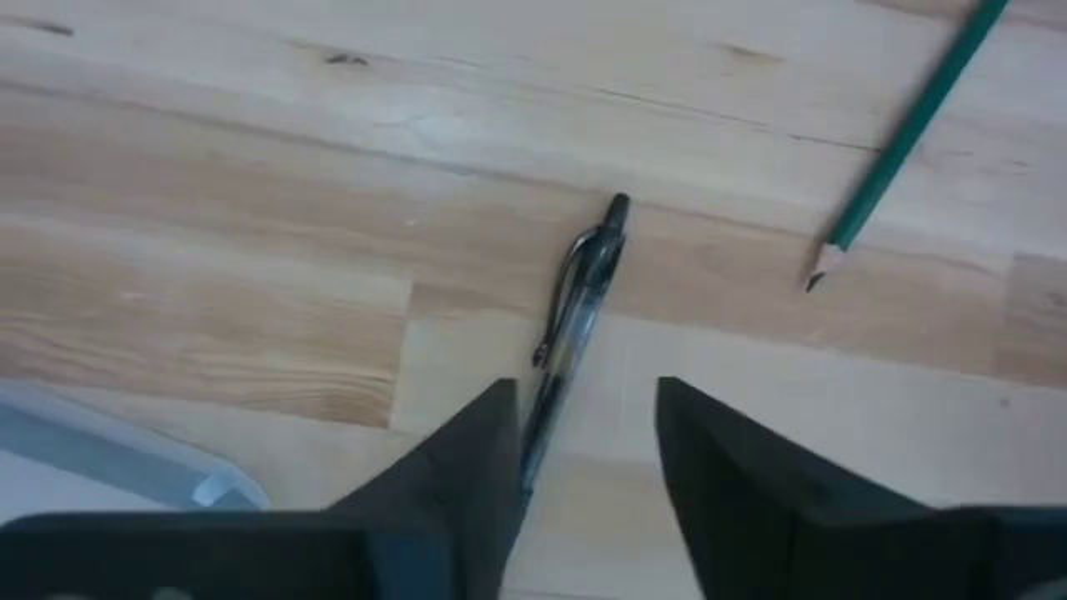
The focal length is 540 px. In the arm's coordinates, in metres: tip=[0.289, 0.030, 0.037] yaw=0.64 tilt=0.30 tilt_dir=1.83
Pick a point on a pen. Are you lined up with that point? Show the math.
Pen: pixel (574, 309)
Where the gripper would land: (549, 350)
Error right in the image ~ 0.008 m
Error up in the image ~ 0.013 m
Image right, in the arm's axes = (cos(yaw), sin(yaw)) = (cos(0.64), sin(0.64)) = (0.802, 0.597)
Image up, in the arm's axes = (-sin(yaw), cos(yaw)) = (-0.597, 0.802)
Move = error right * image right + error up * image up = 0.008 * (0.802, 0.597) + 0.013 * (-0.597, 0.802) = (-0.001, 0.015) m
Target = tip + move = (0.289, 0.030) + (-0.001, 0.015) = (0.288, 0.045) m
Length of the move = sqrt((-0.001)**2 + 0.015**2) = 0.015 m
Lined up (within 0.02 m)? 0.015 < 0.02, so yes
